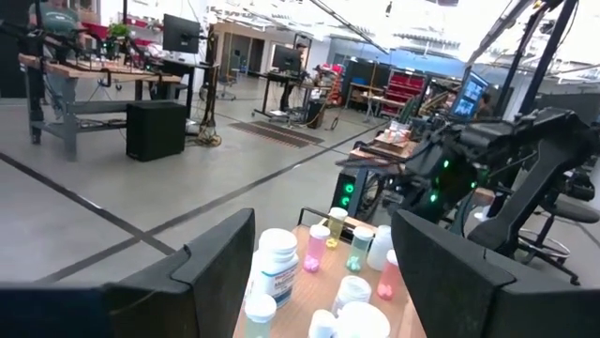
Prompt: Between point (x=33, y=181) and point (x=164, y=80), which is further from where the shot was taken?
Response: point (x=164, y=80)

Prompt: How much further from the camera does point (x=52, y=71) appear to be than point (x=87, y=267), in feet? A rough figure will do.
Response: approx. 3 feet

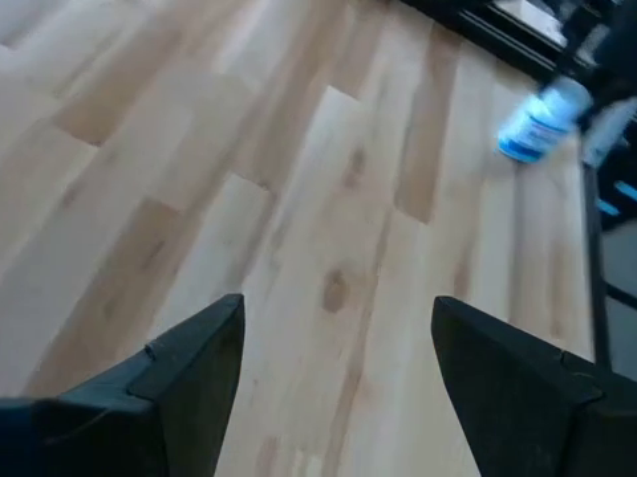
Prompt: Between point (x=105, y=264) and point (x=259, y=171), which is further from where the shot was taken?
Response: point (x=259, y=171)

